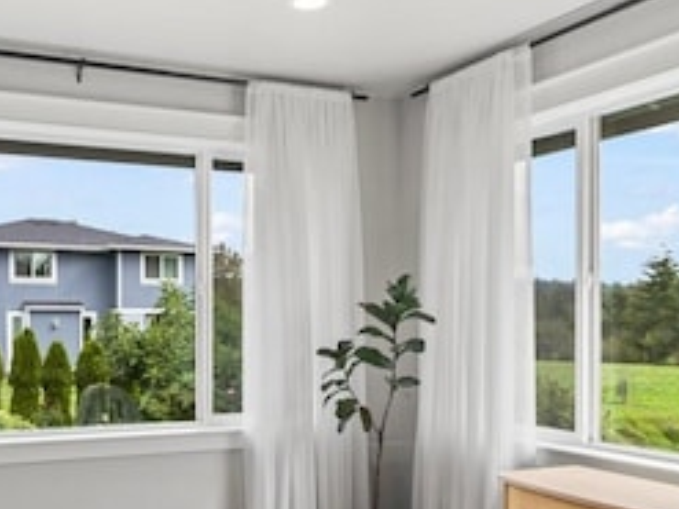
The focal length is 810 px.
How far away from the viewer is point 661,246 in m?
3.43

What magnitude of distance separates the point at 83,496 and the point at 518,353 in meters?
2.01

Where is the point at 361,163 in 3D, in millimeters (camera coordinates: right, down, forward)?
(78, -459, 4413)

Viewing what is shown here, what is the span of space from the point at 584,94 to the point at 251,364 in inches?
71.6

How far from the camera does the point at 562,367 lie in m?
3.72

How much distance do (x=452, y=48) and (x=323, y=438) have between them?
1.88 m

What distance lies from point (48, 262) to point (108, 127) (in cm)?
68

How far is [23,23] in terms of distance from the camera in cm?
312

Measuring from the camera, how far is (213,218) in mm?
4044

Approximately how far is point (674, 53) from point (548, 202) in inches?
33.2

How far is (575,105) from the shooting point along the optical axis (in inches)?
142

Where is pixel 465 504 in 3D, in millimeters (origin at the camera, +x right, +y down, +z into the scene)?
(540, 1130, 3693)

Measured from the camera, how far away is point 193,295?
13.0 feet

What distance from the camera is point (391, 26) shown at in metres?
3.45

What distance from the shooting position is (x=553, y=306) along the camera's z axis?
379cm

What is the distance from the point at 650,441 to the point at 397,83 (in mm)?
2043

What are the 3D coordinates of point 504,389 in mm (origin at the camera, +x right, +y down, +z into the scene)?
(665, 584, 3573)

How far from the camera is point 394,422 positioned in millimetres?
4355
